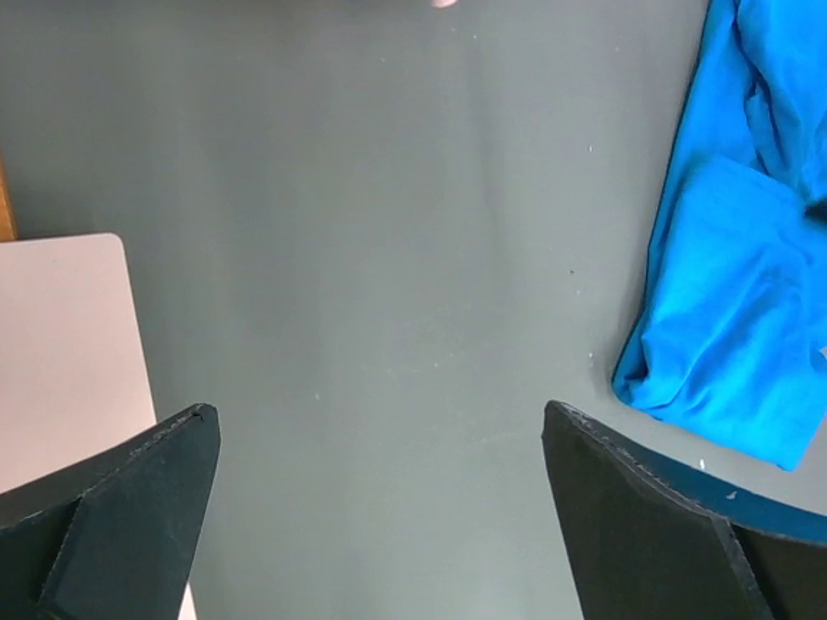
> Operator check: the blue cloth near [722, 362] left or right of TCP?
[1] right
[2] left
1
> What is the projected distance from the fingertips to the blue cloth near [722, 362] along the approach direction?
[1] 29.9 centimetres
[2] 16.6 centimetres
2
